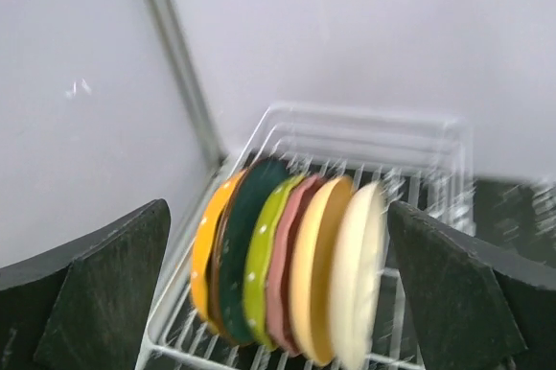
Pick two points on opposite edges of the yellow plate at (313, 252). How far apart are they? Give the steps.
Physical size ≈ 16.4 cm
Edge pixels: (306, 357), (327, 183)
Apparent size = √((327 - 306)² + (357 - 183)²) = 175 px
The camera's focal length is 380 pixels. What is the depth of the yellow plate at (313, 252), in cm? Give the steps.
Depth = focal length × physical size / apparent size = 380 × 16.4 / 175 = 35.6 cm
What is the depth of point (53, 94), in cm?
39.5
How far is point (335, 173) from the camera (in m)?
0.647
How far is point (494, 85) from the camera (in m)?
0.494
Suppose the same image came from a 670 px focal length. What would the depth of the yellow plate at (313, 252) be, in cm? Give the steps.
Depth = focal length × physical size / apparent size = 670 × 16.4 / 175 = 62.8 cm
